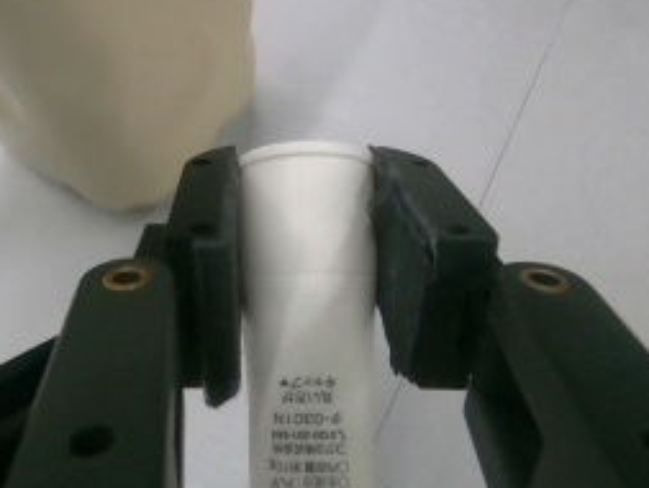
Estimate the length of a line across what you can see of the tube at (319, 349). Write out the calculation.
Real size ≈ 1.9 cm
Edges: (247, 351), (370, 348)
Size in pixels = √((370 − 247)² + (351 − 348)²) = 123 px
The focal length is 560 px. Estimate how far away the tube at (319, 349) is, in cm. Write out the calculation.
Distance = focal length × real size / size in pixels = 560 × 1.9 / 123 = 8.7 cm
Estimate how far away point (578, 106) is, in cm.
21.2
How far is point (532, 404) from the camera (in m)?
0.064
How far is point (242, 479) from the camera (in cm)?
15.9
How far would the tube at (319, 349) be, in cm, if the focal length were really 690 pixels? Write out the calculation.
Distance = focal length × real size / size in pixels = 690 × 1.9 / 123 = 10.7 cm
